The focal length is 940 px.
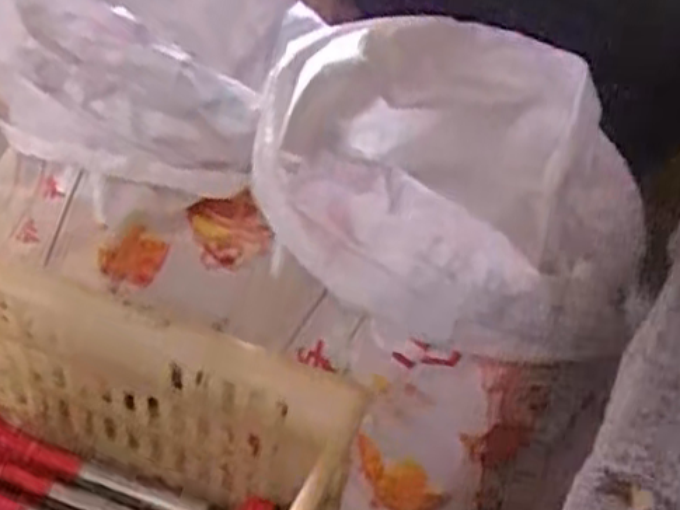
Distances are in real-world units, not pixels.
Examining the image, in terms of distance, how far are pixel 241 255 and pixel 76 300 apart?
22.4 centimetres

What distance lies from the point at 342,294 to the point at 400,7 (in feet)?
1.201

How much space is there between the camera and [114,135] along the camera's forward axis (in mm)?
883

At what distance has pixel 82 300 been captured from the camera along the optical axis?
858mm

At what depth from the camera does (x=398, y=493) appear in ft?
2.995

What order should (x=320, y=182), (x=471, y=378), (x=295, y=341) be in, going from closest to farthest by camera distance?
(x=320, y=182) → (x=471, y=378) → (x=295, y=341)

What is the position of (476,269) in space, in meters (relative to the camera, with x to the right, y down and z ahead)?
(0.115, 0.012, 0.786)

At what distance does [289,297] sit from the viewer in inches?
39.45

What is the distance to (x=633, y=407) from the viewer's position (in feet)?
1.502

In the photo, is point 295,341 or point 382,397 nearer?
point 382,397

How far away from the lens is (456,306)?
0.812 m

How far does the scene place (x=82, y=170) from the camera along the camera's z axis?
0.916 m

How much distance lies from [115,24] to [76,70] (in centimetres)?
6.3

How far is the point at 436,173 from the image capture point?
3.204 feet

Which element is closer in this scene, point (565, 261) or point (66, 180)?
point (565, 261)

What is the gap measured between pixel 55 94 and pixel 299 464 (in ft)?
1.362

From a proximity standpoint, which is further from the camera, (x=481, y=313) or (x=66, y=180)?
(x=66, y=180)

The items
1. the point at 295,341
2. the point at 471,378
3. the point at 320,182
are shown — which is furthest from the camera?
the point at 295,341

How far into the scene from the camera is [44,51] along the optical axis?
0.864m

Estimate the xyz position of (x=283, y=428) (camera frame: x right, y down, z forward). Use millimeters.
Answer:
(-53, 165, 900)

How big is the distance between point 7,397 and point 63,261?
0.505ft

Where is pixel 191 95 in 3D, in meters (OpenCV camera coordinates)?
(-0.134, -0.144, 0.850)

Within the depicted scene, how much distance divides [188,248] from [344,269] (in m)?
0.293
